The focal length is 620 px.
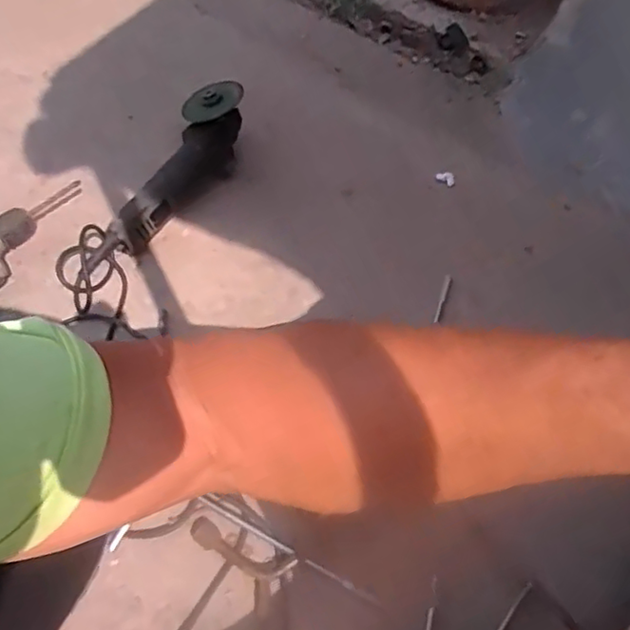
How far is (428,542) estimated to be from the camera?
0.671 m

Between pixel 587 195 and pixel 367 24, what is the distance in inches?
21.86

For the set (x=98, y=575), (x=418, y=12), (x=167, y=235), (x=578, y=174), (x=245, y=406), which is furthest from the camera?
(x=418, y=12)

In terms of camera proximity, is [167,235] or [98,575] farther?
[167,235]

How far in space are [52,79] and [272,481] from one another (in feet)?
3.346

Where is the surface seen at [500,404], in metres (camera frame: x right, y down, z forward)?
(0.069, 0.034, 0.237)

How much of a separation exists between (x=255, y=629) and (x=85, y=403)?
19.80 inches

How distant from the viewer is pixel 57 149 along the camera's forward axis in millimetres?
1001

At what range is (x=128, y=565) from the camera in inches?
25.82

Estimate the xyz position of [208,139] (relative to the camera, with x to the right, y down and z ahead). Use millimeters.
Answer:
(-160, -256, 920)

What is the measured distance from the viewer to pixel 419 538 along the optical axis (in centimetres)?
67.4

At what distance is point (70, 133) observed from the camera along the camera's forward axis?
3.343 feet

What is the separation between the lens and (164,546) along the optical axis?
0.669 metres

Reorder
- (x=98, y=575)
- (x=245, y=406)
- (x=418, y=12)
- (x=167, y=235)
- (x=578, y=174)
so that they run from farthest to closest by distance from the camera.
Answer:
(x=418, y=12) > (x=578, y=174) > (x=167, y=235) > (x=98, y=575) > (x=245, y=406)

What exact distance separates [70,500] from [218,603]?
19.09 inches

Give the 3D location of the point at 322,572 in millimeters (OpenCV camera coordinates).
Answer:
(6, 282, 664)

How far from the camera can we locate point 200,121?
3.045 ft

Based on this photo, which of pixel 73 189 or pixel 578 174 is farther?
pixel 578 174

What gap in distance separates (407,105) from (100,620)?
3.038ft

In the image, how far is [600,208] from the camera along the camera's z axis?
101.5cm

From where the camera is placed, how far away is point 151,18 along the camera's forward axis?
1183mm

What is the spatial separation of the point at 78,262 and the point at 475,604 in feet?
2.206

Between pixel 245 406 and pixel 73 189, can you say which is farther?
pixel 73 189
